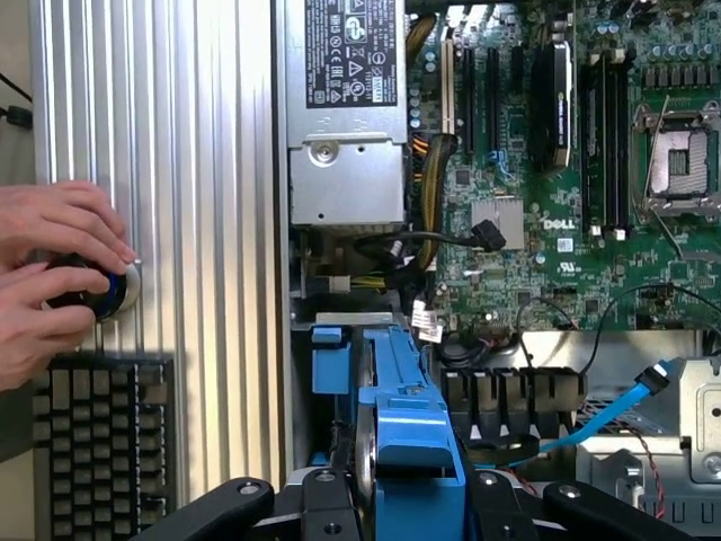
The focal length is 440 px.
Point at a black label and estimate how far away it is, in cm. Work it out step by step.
Pixel: (352, 45)
Endpoints: (305, 54), (395, 54)
Size in the image = 395 - 305 = 90 px
Physical size: about 5.0 cm
Depth = focal length * physical size / size in the image = 440 * 5.0 / 90 = 24.4 cm
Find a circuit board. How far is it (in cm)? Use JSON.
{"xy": [569, 265], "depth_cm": 38.6}
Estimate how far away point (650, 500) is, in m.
0.299
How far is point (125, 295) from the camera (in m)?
0.412
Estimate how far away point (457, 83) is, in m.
0.383
